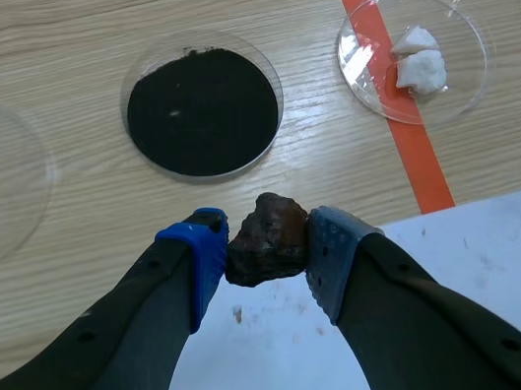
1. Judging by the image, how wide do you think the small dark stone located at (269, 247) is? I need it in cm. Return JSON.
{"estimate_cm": 2.7}
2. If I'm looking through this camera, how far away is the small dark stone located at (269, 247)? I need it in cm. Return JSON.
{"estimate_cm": 13.5}
